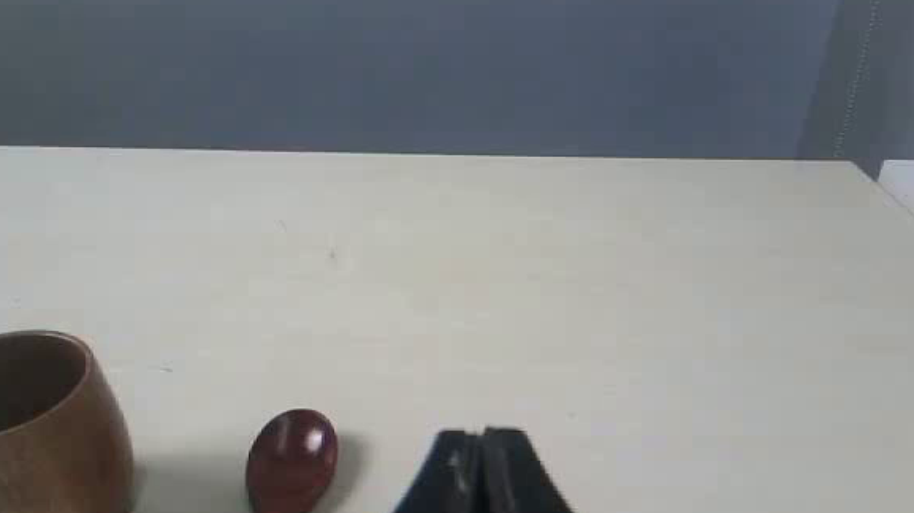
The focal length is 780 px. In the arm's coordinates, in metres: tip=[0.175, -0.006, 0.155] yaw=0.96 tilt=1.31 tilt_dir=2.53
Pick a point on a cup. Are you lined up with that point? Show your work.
Cup: pixel (57, 458)
Spot straight below the gripper: below the image
Error right in the image ~ -0.152 m
Error up in the image ~ 0.117 m
Image right, in the arm's axes = (cos(yaw), sin(yaw)) = (cos(0.96), sin(0.96)) = (0.574, 0.819)
Image up, in the arm's axes = (-sin(yaw), cos(yaw)) = (-0.819, 0.574)
Move = error right * image right + error up * image up = -0.152 * (0.574, 0.819) + 0.117 * (-0.819, 0.574) = (-0.183, -0.057) m
Goal = tip + move = (0.175, -0.006) + (-0.183, -0.057) = (-0.008, -0.063) m
Length of the move = sqrt((-0.183)**2 + (-0.057)**2) = 0.192 m
Lined up (within 0.02 m)? 0.192 >= 0.02, so no
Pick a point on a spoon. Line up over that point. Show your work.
Spoon: pixel (293, 455)
Spot straight below the gripper: below the image
Error right in the image ~ -0.083 m
Error up in the image ~ 0.164 m
Image right, in the arm's axes = (cos(yaw), sin(yaw)) = (cos(0.96), sin(0.96)) = (0.574, 0.819)
Image up, in the arm's axes = (-sin(yaw), cos(yaw)) = (-0.819, 0.574)
Move = error right * image right + error up * image up = -0.083 * (0.574, 0.819) + 0.164 * (-0.819, 0.574) = (-0.182, 0.026) m
Goal = tip + move = (0.175, -0.006) + (-0.182, 0.026) = (-0.007, 0.020) m
Length of the move = sqrt((-0.182)**2 + 0.026**2) = 0.184 m
Lined up before the move (within 0.02 m)? 0.184 >= 0.02, so no
